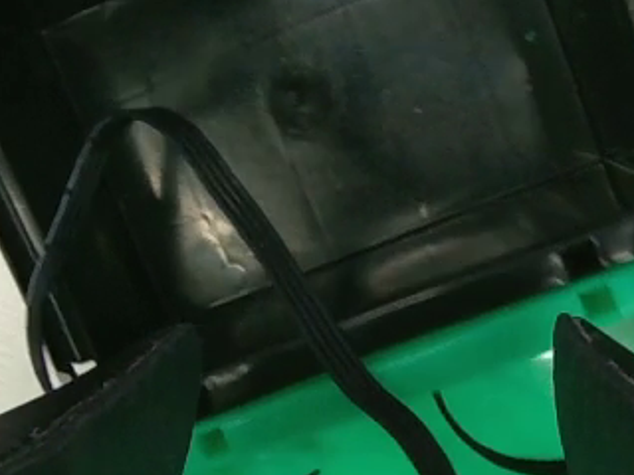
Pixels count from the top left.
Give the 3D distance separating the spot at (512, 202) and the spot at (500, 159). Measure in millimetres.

14 mm

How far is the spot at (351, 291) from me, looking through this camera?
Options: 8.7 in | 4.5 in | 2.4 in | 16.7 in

8.7 in

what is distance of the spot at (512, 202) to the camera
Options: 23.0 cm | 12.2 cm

23.0 cm

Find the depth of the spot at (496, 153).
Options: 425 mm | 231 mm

231 mm

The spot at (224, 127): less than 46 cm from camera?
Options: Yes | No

Yes

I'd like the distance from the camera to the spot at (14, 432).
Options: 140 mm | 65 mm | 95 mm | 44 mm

95 mm

